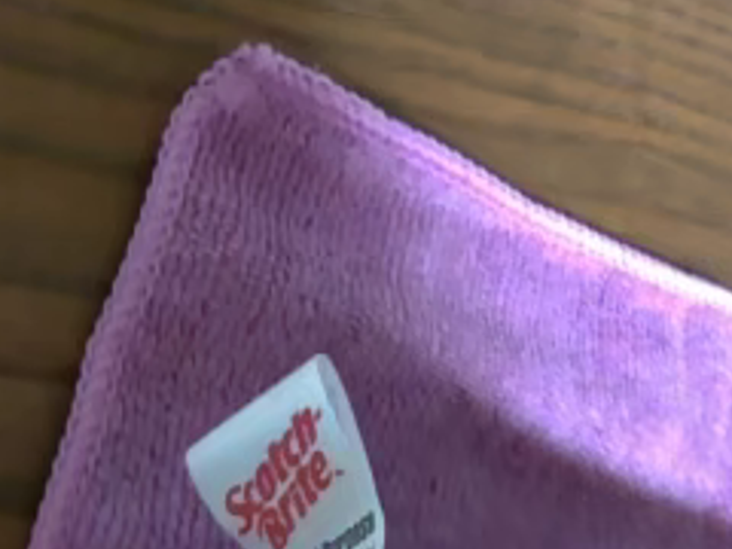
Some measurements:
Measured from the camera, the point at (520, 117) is 18.3 centimetres away.
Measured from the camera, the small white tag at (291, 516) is 14.0 centimetres away.
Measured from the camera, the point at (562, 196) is 18.6 centimetres away.
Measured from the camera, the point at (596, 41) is 19.6 centimetres away.
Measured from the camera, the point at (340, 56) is 16.3 centimetres away.
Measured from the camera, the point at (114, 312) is 13.5 centimetres away.
